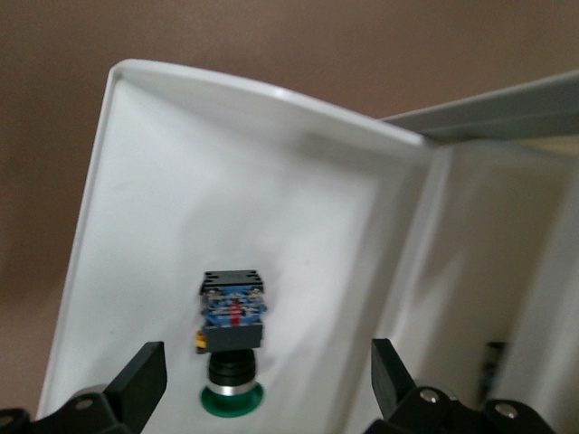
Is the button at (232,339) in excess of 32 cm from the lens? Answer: No
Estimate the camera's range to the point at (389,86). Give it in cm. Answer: The depth is 31.1 cm.
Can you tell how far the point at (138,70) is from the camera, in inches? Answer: I'd estimate 6.5 in.
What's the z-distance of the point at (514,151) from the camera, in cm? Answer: About 15.9 cm.
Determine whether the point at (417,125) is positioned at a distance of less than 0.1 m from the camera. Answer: No
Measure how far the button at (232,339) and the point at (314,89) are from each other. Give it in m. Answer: Approximately 0.209 m.
